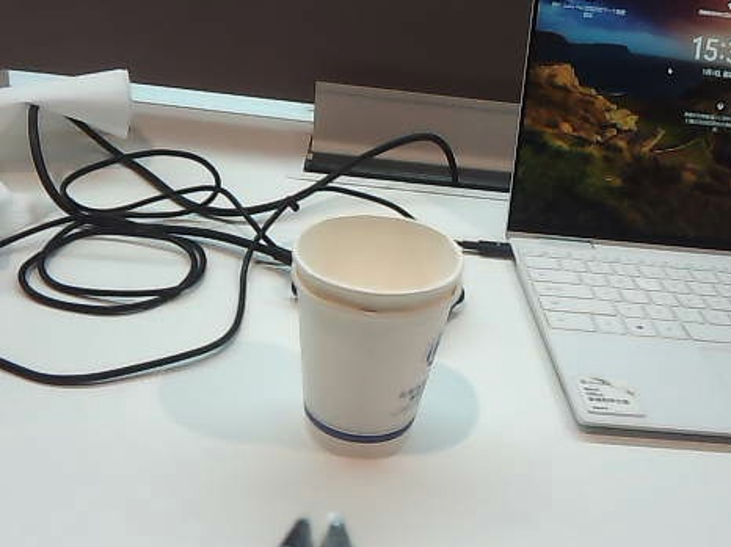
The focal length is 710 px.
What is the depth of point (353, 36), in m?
0.692
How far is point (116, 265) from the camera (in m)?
0.451
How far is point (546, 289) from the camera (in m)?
0.471
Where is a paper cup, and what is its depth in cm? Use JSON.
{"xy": [374, 331], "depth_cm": 28.4}
